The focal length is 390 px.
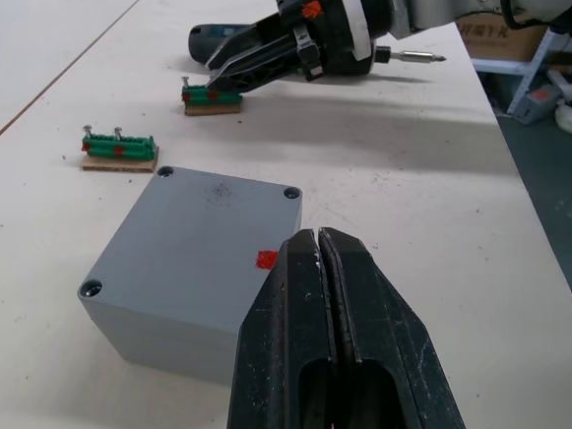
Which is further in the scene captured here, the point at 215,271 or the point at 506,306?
the point at 506,306

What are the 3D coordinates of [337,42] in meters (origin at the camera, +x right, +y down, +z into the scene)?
(0.036, -0.122, 0.274)

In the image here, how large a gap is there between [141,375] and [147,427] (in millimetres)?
23

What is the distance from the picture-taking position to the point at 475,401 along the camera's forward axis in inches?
6.93

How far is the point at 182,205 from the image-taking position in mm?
172

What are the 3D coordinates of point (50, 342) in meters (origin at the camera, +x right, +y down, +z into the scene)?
(-0.114, 0.062, 0.185)

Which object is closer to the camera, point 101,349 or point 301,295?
point 301,295

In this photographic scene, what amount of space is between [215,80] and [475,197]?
0.204 metres

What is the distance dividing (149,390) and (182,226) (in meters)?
0.075

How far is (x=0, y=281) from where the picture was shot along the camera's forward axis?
206 millimetres

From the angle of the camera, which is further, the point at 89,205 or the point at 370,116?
the point at 370,116

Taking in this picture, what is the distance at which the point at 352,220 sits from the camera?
244mm

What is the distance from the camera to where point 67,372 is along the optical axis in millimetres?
176

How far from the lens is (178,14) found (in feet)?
1.473

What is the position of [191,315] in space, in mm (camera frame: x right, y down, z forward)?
(-34, 36, 138)

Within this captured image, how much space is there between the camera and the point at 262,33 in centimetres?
29.0

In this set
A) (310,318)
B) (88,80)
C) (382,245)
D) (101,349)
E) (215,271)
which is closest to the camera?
(310,318)

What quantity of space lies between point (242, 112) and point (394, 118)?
12.4cm

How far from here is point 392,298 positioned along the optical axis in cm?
7.0

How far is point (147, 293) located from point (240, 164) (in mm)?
148

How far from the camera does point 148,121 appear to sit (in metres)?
0.304

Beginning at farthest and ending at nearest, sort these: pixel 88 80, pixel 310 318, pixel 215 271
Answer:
pixel 88 80
pixel 215 271
pixel 310 318

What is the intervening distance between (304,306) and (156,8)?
50.3cm
